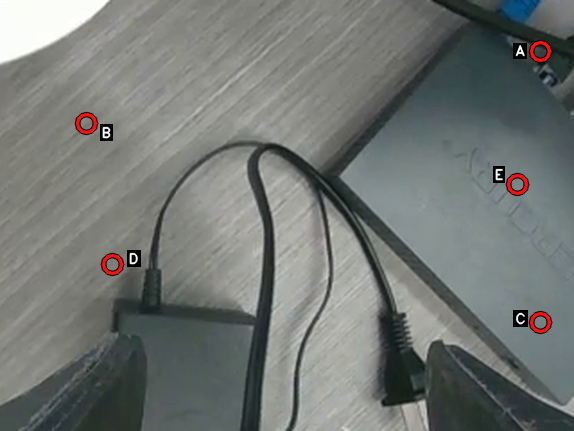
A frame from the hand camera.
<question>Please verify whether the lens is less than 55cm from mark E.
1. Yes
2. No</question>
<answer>1</answer>
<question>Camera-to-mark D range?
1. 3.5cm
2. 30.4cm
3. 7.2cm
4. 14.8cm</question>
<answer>2</answer>
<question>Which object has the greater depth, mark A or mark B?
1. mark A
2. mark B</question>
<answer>1</answer>
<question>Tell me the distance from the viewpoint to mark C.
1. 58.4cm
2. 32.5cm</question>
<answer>2</answer>
